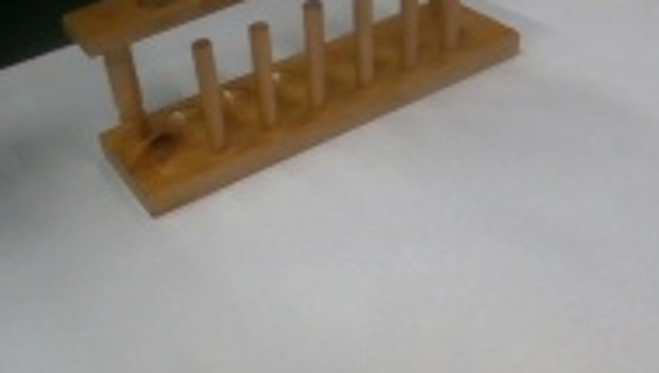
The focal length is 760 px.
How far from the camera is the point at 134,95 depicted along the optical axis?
37.5cm

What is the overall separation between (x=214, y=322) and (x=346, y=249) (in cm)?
6.8

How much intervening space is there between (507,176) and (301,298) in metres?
0.12

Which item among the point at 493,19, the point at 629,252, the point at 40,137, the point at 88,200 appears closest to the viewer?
the point at 629,252

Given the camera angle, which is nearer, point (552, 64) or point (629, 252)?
point (629, 252)

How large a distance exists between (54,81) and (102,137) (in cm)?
11.0

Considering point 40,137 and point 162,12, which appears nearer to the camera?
point 162,12

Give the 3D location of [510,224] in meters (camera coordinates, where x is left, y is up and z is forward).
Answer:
(-0.080, -0.017, 0.347)

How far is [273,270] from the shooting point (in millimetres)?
332

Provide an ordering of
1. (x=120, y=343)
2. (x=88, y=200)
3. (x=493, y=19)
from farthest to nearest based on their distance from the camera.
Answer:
1. (x=493, y=19)
2. (x=88, y=200)
3. (x=120, y=343)

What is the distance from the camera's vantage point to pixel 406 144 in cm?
39.8

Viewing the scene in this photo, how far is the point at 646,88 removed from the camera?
0.42 m

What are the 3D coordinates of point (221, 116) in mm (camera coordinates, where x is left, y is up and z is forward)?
(54, 34, 372)

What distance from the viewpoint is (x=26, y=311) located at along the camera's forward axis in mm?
320

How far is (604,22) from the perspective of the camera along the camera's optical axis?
485 millimetres

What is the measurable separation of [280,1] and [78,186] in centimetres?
22.3

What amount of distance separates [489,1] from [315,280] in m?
0.28

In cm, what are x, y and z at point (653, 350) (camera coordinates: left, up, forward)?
(-11.8, -6.0, 28.8)

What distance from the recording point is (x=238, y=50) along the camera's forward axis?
19.18 inches

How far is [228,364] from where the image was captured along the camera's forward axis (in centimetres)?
29.2

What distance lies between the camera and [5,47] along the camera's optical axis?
1.16 m

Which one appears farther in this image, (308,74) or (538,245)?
(308,74)

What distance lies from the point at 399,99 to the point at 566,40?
0.400 feet
